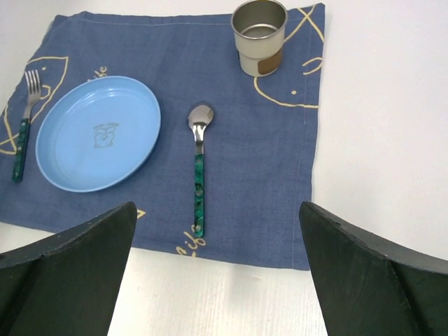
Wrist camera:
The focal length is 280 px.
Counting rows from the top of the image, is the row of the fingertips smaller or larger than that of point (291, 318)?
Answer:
The row number is smaller for the fingertips.
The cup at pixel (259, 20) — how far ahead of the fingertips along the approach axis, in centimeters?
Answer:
Along where the gripper points, the separation between its tips and the cup at pixel (259, 20) is 35.5 cm.
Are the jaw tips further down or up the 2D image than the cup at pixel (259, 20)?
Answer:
In the 2D image, the jaw tips appear further down.
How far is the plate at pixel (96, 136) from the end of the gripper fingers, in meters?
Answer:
The straight-line distance between the gripper tips and the plate at pixel (96, 136) is 0.351 m.
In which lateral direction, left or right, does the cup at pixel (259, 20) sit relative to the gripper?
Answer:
The cup at pixel (259, 20) lies to the gripper's right.
